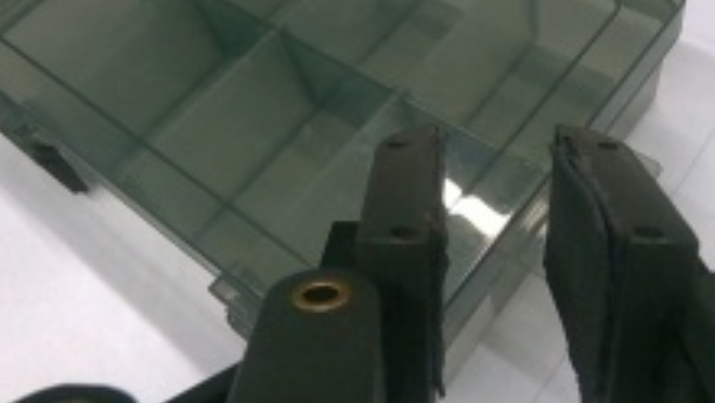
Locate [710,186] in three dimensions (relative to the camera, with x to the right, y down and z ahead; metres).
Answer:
(0.104, -0.004, 0.197)

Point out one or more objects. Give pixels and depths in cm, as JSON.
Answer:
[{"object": "box", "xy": [290, 56], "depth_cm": 22.1}]

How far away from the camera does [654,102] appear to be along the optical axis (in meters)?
0.215

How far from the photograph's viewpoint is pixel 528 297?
19.6 cm

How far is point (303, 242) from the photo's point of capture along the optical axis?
179 millimetres

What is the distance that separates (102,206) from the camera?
0.251m

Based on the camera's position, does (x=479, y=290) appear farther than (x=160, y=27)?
No

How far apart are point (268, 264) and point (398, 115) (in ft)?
0.183

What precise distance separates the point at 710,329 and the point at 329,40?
0.187 m

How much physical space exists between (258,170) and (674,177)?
13.2 cm

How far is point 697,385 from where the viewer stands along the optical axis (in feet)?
0.217

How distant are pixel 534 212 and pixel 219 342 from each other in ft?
0.340

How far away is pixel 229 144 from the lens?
0.223 m

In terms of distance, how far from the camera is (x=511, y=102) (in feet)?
0.750

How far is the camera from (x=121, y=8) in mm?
235

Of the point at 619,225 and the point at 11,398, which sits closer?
the point at 619,225

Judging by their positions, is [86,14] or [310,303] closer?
[310,303]

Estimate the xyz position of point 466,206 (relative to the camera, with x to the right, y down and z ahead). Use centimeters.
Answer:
(2.6, 0.1, 16.4)
